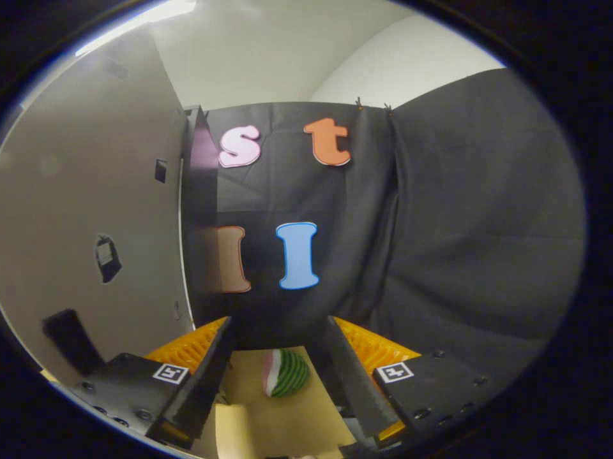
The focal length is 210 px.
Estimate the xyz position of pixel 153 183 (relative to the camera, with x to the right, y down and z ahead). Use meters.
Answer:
(-0.215, -0.079, 0.233)

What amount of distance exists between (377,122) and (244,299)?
3.657ft

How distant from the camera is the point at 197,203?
1.369 ft

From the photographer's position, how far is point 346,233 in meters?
0.851

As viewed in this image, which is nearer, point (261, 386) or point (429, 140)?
point (261, 386)

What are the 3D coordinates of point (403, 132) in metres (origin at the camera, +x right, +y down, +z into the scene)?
(0.463, -0.523, 0.808)

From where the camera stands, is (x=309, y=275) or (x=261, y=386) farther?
(x=309, y=275)

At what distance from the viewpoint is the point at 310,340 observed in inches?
33.50

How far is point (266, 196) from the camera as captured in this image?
80.7 cm

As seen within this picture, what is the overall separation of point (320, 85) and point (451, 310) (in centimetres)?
208.6

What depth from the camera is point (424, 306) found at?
671 millimetres

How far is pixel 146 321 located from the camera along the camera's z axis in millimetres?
180

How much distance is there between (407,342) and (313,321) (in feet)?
1.451

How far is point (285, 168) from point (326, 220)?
0.977 feet

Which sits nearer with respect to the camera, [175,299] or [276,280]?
[175,299]

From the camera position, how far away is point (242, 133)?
804mm

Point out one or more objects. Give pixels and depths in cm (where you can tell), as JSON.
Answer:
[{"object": "black cloth wall", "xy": [447, 223], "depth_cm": 62.4}, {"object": "shoe cabinet", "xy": [83, 191]}]

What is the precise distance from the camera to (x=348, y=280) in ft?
2.772
